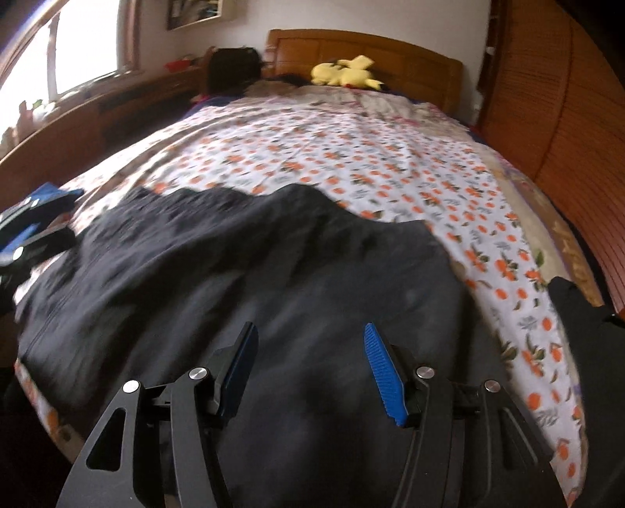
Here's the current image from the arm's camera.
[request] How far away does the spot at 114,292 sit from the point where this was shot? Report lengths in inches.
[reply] 5.9 inches
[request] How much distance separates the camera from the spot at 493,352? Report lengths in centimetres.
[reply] 14.3 centimetres
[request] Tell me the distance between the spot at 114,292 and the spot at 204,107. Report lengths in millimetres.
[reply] 1151 millimetres
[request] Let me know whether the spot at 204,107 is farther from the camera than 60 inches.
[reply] no
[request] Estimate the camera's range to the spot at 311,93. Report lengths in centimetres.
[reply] 116.8 centimetres
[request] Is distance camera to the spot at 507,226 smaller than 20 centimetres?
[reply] no
